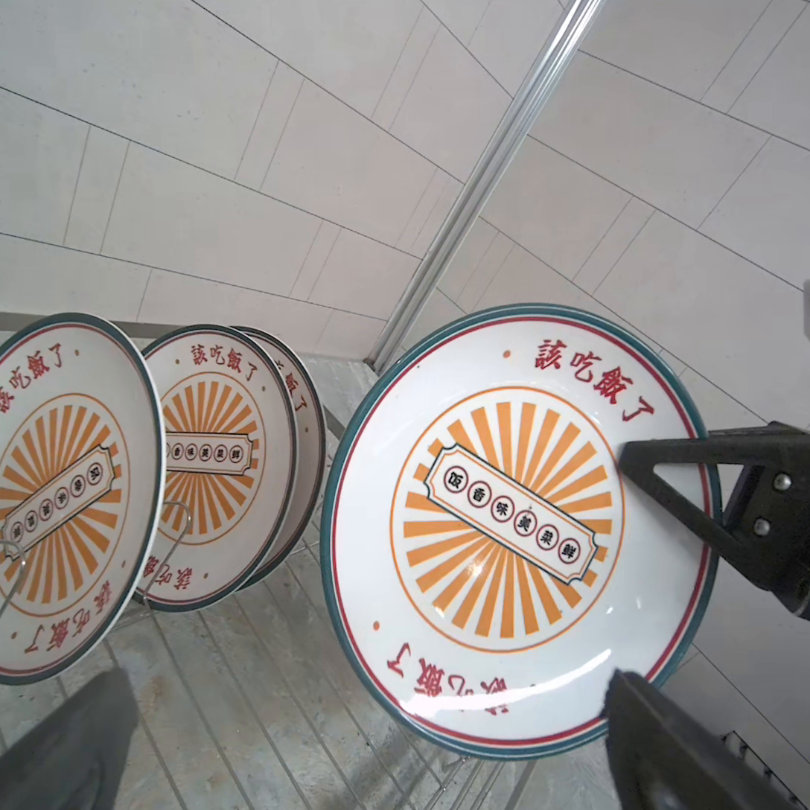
TCP correction for the dish rack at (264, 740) (centimetres): left by 6.4 / down by 24.1
the dish rack offset from the jaw tips along pointing direction (centimetres): 14.3
